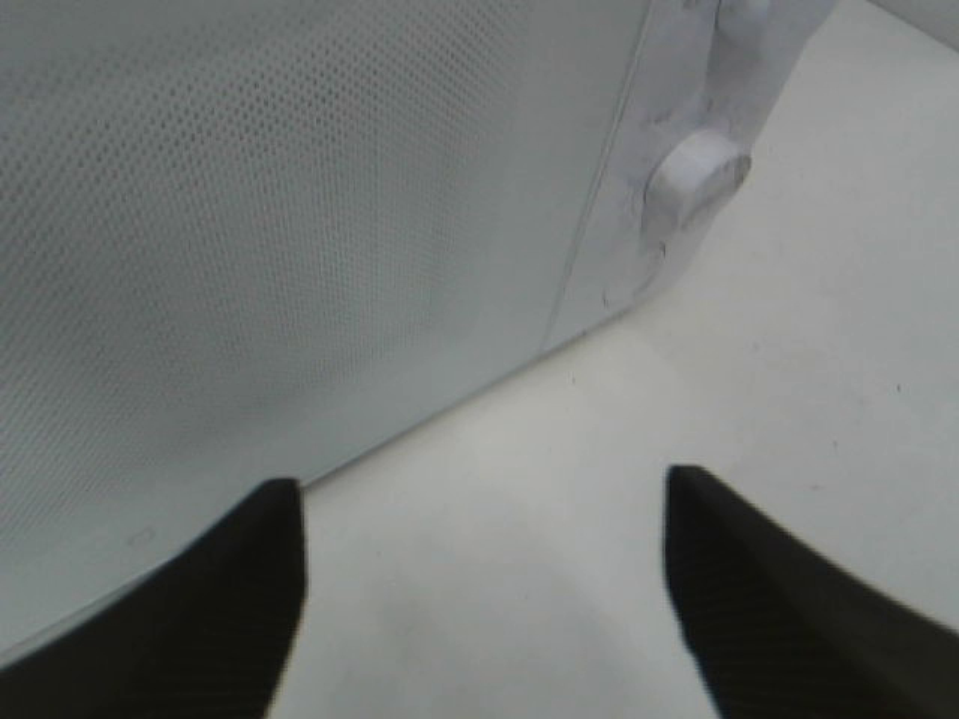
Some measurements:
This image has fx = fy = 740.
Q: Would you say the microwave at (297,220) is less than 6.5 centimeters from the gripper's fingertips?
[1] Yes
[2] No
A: 2
